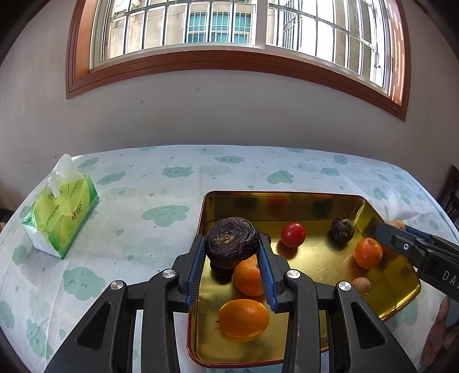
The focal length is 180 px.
Measure the width of the dark wrinkled fruit near (231, 245) from the image. (in m)
approx. 0.037 metres
Order the dark wrinkled fruit near (231, 245) and the cloud-print tablecloth near (149, 184) by distance to the camera: which is closest?
the dark wrinkled fruit
I need the actual distance from the dark wrinkled fruit near (231, 245) to the red tomato near (293, 234), not the on-screen one. (in m)
approx. 0.108 metres
